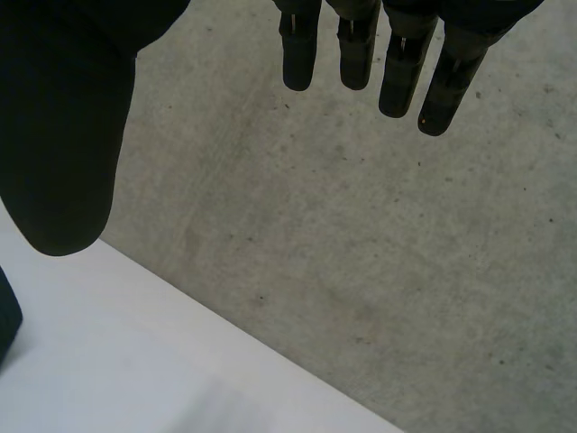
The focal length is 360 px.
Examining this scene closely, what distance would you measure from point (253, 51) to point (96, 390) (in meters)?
0.60

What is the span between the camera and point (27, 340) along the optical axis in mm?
438

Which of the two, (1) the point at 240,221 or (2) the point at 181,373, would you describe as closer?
(2) the point at 181,373

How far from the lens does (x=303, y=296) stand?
683 mm

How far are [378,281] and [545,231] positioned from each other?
0.29m

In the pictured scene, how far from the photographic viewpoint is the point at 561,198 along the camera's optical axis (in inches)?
23.40

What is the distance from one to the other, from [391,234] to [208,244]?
0.35m

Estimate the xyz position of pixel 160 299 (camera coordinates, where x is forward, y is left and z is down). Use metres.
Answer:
(0.663, 0.234, 0.160)

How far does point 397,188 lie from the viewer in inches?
25.25

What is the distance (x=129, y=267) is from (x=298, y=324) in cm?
35.6

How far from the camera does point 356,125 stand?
0.65 meters

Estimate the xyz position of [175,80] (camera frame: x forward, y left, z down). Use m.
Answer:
(0.705, 0.219, -0.265)

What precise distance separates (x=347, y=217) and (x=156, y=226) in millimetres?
387

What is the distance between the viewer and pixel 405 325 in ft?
2.14

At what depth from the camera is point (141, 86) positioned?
72.0 cm

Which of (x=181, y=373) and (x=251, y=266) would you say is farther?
(x=251, y=266)

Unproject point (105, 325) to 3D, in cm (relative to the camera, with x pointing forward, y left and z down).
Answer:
(53.3, 27.1, 16.9)

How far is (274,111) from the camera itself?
0.67 m

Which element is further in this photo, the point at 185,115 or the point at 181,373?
the point at 185,115

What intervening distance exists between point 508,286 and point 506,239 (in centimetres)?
8.3

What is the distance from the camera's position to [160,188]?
28.51 inches
